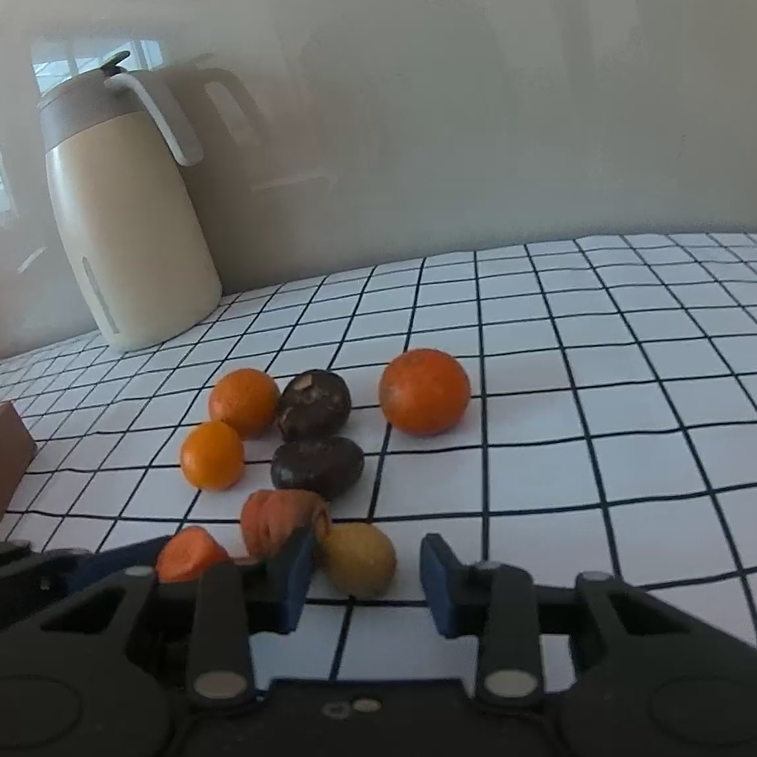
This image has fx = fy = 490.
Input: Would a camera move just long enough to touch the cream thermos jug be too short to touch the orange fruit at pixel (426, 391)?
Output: no
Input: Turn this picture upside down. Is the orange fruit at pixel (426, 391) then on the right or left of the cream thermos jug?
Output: left
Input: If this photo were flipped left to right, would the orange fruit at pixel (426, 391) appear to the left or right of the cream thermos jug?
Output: left
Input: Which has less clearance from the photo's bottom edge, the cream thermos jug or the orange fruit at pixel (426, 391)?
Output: the orange fruit
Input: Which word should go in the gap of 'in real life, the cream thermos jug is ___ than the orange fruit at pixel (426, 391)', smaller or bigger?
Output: bigger
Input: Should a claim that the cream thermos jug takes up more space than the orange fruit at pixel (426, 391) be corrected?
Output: no
